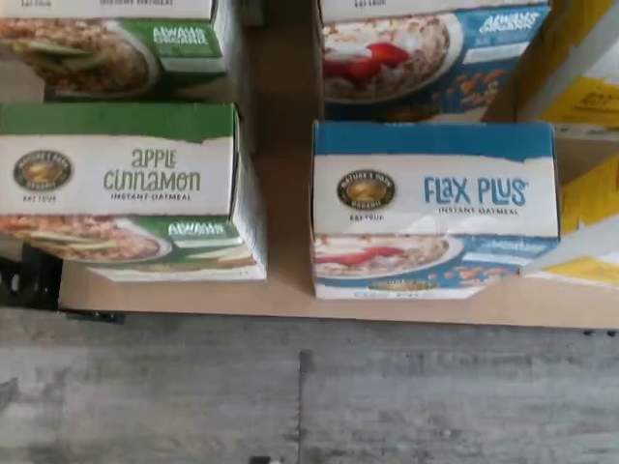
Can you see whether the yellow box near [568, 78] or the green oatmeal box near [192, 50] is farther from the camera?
the yellow box

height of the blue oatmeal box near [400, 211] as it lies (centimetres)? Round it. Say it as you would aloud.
twenty-one centimetres

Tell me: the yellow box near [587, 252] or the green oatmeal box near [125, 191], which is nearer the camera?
the green oatmeal box

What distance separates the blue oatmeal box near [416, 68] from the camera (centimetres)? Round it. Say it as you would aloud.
thirty-six centimetres

